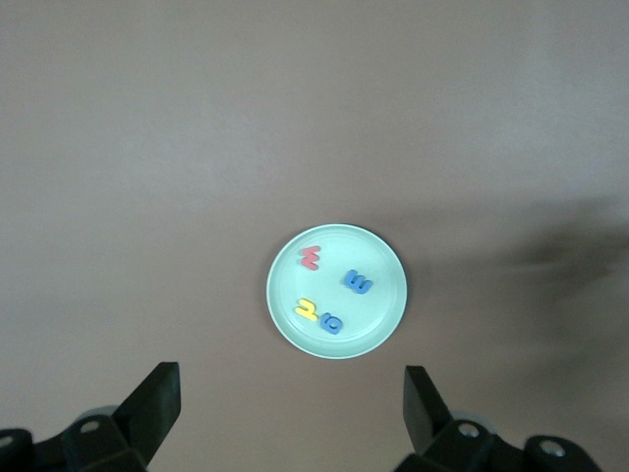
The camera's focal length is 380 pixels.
Estimate how far the green plate @ <378, 265> sits to the left or right of the gripper tips. Report lengths in mm. Reply in plain English.

Estimate: 99 mm right.

Along the tool's pointing axis, how far past the tip is the green plate @ <378, 265>? Report lengths in mm. Reply in plain English.

391 mm or so.

